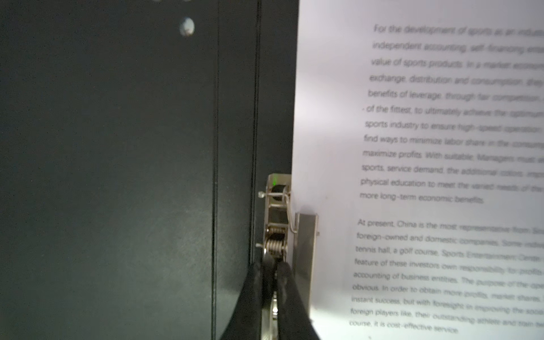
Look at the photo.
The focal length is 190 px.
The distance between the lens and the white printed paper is 87 millimeters.
